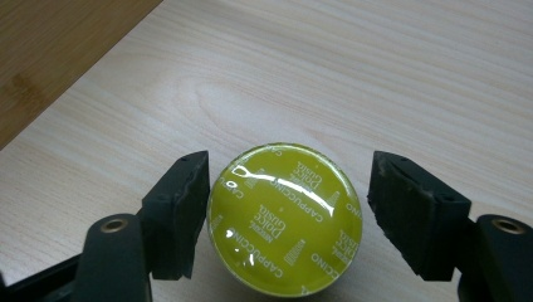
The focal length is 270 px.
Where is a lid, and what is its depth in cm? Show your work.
Location: (285, 219)
Edges: (229, 165), (339, 275)
Span in pixels = sqrt((339 - 229)^2 + (275 - 165)^2) = 156 px
Actual span ≈ 4.5 cm
Distance = focal length * actual span / span in pixels = 270 * 4.5 / 156 = 7.8 cm
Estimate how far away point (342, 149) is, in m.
0.146
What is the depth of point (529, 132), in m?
0.160
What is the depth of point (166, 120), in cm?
14.8
